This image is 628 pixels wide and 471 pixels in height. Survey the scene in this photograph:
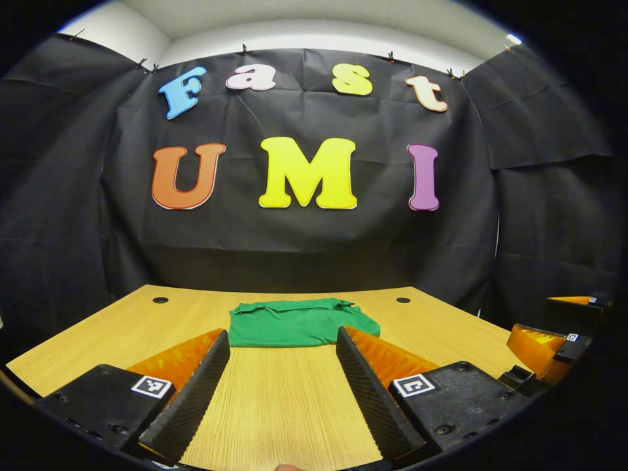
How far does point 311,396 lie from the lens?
243 millimetres

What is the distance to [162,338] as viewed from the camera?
12.44 inches

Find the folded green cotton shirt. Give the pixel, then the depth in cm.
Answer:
(299, 322), 50.0 cm

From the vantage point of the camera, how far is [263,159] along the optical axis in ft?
2.181

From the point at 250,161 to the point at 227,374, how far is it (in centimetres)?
69.8

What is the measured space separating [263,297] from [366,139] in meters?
0.741

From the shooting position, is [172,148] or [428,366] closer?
[428,366]

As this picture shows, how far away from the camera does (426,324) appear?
47.8 centimetres

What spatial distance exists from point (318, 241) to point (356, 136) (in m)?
0.466

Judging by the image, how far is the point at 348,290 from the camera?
739mm

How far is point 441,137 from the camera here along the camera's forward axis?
2.419ft

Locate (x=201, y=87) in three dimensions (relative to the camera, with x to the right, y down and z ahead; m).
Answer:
(-0.443, -0.735, 0.587)

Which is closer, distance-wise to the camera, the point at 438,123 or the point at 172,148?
the point at 172,148

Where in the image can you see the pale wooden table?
[271,406]

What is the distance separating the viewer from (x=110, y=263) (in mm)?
515

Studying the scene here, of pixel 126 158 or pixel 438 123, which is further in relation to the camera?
pixel 438 123

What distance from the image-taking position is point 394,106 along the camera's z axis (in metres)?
0.724

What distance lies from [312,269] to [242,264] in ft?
0.778

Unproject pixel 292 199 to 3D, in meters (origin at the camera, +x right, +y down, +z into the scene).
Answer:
(-0.069, -0.137, 0.682)
